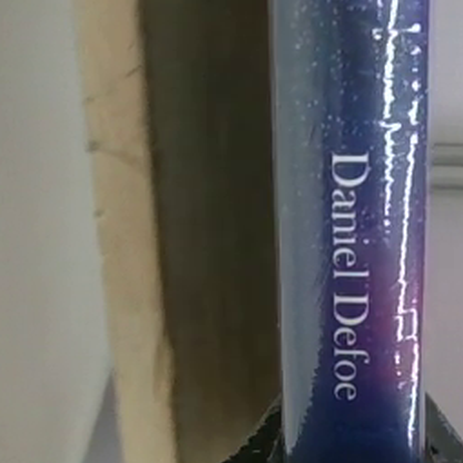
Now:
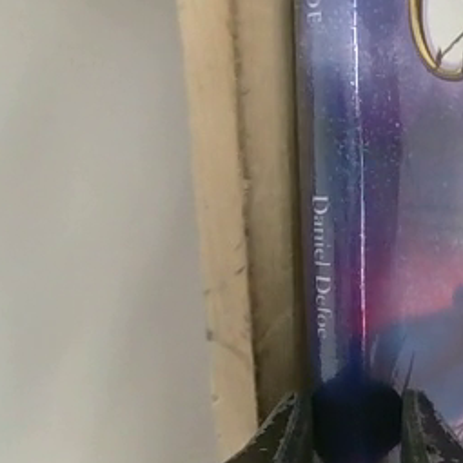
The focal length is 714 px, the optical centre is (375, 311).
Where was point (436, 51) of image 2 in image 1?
out of view
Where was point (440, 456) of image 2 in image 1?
on the gripper
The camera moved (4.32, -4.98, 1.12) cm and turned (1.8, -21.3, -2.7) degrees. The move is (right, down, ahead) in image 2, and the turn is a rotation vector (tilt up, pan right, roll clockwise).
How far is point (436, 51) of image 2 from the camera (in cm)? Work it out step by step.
In image 1: out of view, so can't triangulate
Depth by eye ≈ 14.9 cm
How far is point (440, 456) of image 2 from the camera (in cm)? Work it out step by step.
In image 1: it moves with the camera, so can't triangulate
Depth by eye ≈ 10.5 cm
